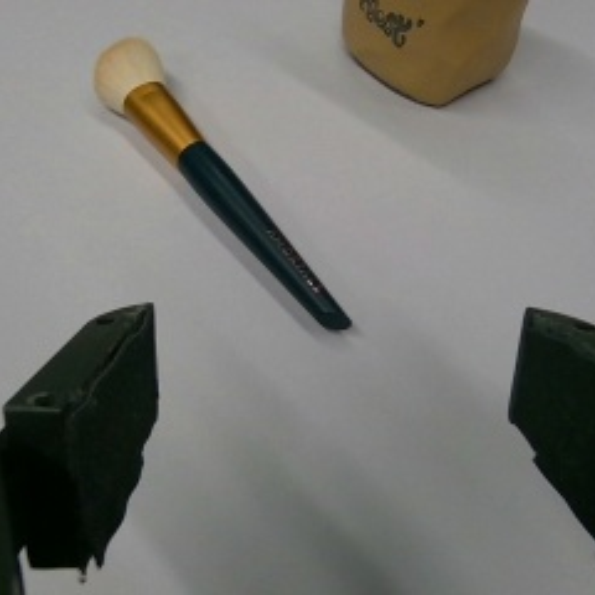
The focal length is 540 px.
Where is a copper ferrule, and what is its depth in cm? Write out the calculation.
Pixel: (157, 115)
Opposite edges: (146, 136), (177, 104)
Span in pixels = √((177 - 146)² + (136 - 104)²) = 45 px
Real span ≈ 1.9 cm
Depth = focal length × real span / span in pixels = 540 × 1.9 / 45 = 22.8 cm
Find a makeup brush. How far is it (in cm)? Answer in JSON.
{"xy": [130, 78], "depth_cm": 23.7}
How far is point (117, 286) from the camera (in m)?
0.199
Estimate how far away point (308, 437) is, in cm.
16.6
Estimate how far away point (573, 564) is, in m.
0.146
